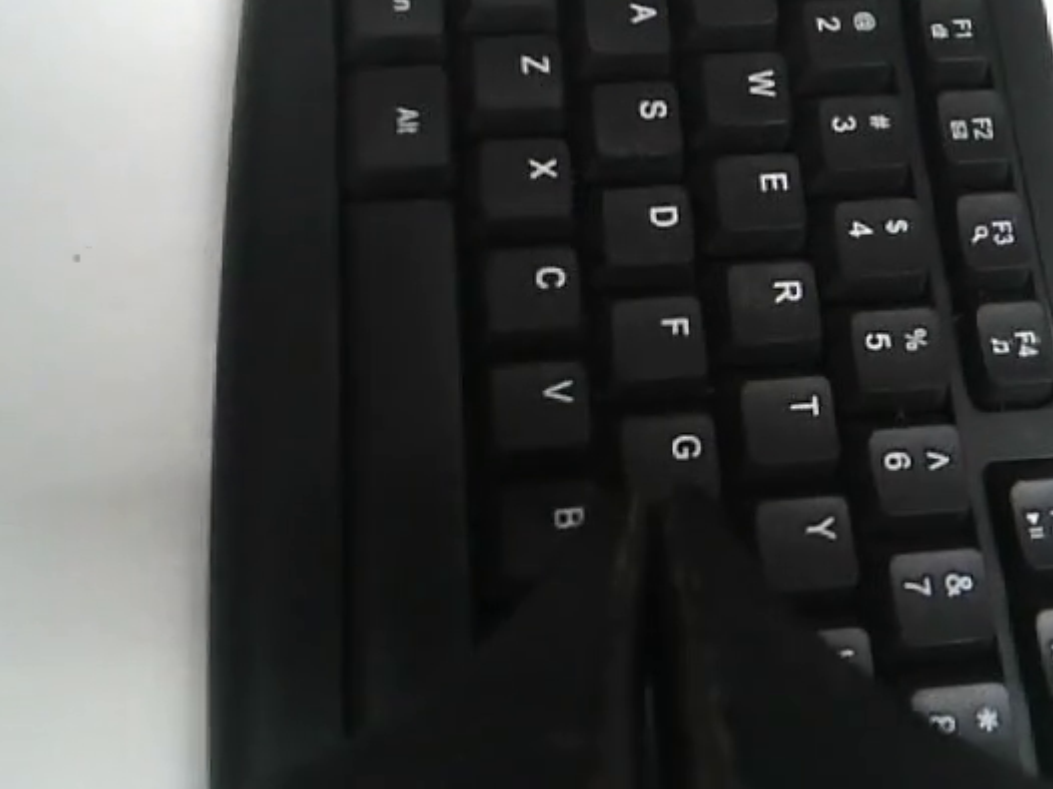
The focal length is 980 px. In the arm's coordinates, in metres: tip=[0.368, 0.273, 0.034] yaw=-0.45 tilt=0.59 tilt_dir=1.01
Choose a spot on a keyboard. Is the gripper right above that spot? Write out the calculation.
Keyboard: at (647, 195)
Spot straight below the gripper: (631, 603)
Offset right in the picture ≈ 0.001 m
Offset up in the picture ≈ 0.064 m
Picture right, in the arm's axes = (cos(yaw), sin(yaw)) = (cos(-0.45), sin(-0.45)) = (0.900, -0.435)
Picture up, in the arm's axes = (-sin(yaw), cos(yaw)) = (0.435, 0.900)
Move = offset right * picture right + offset up * picture up = 0.001 * (0.900, -0.435) + 0.064 * (0.435, 0.900) = (0.029, 0.057) m
New position = tip + move = (0.368, 0.273) + (0.029, 0.057) = (0.397, 0.330) m
Distance to move = sqrt(0.029^2 + 0.057^2) = 0.064 m
Lined up (within 0.02 m)? 0.064 >= 0.02, so no
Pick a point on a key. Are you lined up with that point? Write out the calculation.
Key: at (397, 105)
Spot straight below the gripper: (631, 603)
Offset right in the picture ≈ -0.040 m
Offset up in the picture ≈ 0.078 m
Picture right, in the arm's axes = (cos(yaw), sin(yaw)) = (cos(-0.45), sin(-0.45)) = (0.900, -0.435)
Picture up, in the arm's axes = (-sin(yaw), cos(yaw)) = (0.435, 0.900)
Move = offset right * picture right + offset up * picture up = -0.040 * (0.900, -0.435) + 0.078 * (0.435, 0.900) = (-0.002, 0.088) m
New position = tip + move = (0.368, 0.273) + (-0.002, 0.088) = (0.366, 0.361) m
Distance to move = sqrt((-0.002)^2 + 0.088^2) = 0.088 m
Lined up (within 0.02 m)? 0.088 >= 0.02, so no
